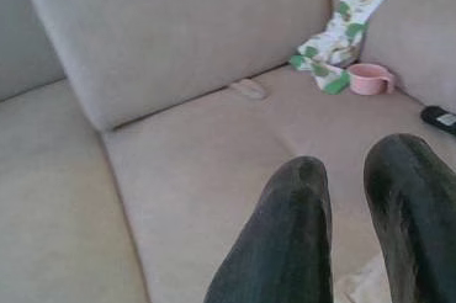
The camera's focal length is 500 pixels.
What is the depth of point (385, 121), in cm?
90.7
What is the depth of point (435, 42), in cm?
88.8
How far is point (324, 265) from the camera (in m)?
0.070
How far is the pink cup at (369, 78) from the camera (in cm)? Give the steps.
Actual span ~ 8.3 cm
Edges: (350, 78), (393, 78)
Span in the image = 393 - 350 = 43 px
Distance from the camera = focal length * actual span / span in the image = 500 * 8.3 / 43 = 96.5 cm
